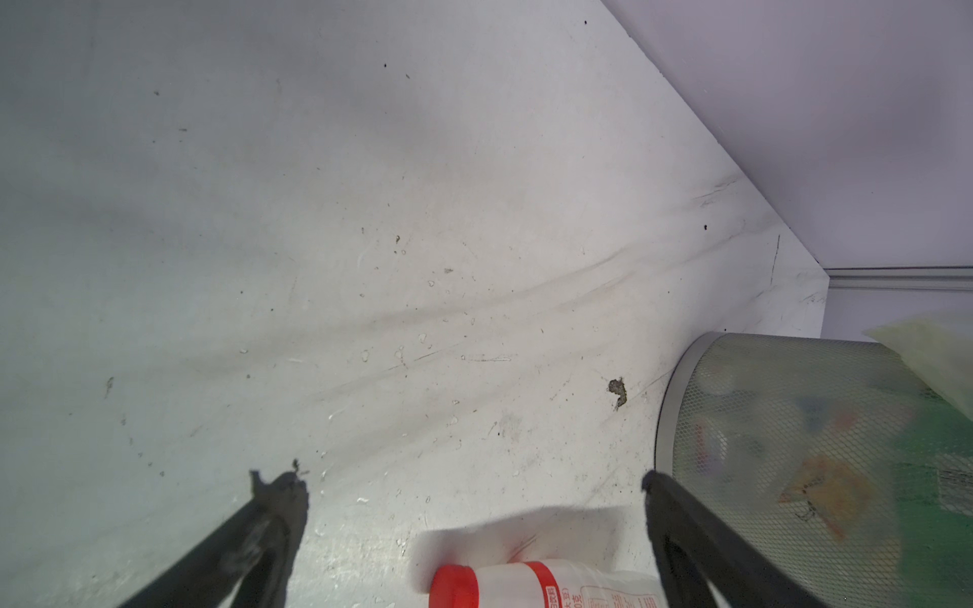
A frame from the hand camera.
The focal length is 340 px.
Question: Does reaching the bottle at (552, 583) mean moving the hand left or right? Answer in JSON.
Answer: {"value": "right"}

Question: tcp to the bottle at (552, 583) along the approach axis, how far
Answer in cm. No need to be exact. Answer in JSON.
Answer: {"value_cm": 5}

